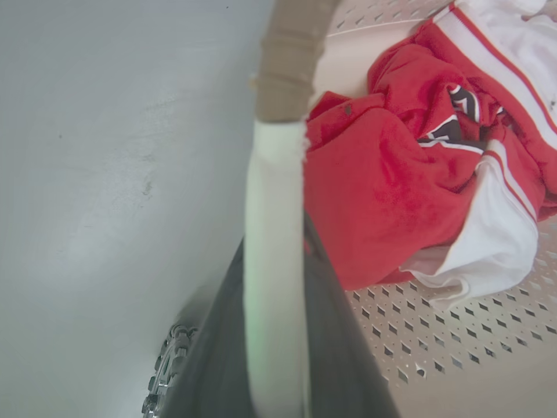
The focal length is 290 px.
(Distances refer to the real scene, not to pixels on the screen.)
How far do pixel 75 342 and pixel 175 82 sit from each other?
0.836ft

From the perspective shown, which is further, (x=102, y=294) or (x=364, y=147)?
(x=102, y=294)

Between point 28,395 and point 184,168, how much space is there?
28.6 cm

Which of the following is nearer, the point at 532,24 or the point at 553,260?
the point at 532,24

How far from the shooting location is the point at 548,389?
16.3 centimetres

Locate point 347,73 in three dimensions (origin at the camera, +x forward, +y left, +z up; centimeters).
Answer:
(20.6, -5.1, 10.0)

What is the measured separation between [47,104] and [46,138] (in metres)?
0.03

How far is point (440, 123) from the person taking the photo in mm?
179

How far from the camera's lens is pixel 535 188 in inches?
7.83

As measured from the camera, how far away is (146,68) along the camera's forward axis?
204 millimetres

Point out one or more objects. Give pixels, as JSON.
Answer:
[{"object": "white side handle", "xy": [274, 220]}]

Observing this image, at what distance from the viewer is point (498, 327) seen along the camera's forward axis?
0.674 ft

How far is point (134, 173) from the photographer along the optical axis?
22.7 centimetres

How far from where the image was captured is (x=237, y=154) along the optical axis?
0.763 feet

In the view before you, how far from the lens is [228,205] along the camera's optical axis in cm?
24.4

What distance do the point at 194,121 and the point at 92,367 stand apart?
10.23 inches

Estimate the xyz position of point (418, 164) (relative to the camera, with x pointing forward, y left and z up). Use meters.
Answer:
(0.176, -0.088, 0.028)
